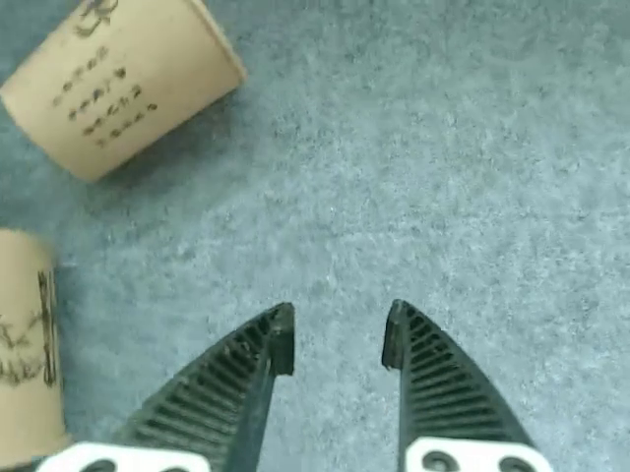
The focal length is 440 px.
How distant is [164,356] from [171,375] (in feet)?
0.034

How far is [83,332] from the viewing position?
0.227 m

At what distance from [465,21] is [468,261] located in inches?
5.73

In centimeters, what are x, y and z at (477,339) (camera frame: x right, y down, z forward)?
(8.3, 5.6, 24.1)

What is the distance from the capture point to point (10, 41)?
243 mm

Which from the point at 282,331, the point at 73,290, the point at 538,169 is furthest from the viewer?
the point at 538,169

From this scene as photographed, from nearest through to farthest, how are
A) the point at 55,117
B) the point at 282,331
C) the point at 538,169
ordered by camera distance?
the point at 282,331 < the point at 55,117 < the point at 538,169

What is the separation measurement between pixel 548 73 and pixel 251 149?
0.185 metres

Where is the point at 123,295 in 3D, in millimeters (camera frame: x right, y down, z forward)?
(-104, 30, 230)

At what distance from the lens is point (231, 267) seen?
9.29 inches

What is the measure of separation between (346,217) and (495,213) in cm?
8.5

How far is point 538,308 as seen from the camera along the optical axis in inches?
9.71

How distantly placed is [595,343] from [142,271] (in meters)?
0.248

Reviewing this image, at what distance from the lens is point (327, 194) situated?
0.246 m

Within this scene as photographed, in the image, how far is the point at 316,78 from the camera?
0.255 meters

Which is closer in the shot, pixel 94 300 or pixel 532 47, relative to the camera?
pixel 94 300

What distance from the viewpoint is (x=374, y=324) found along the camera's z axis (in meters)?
0.238

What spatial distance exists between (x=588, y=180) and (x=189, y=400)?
258 mm

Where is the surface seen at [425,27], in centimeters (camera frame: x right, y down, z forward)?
(6.1, -12.5, 26.6)

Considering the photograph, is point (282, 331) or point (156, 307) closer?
point (282, 331)

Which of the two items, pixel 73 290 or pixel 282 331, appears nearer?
pixel 282 331

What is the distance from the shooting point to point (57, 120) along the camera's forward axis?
0.185 metres

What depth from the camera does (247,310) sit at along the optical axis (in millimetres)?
235
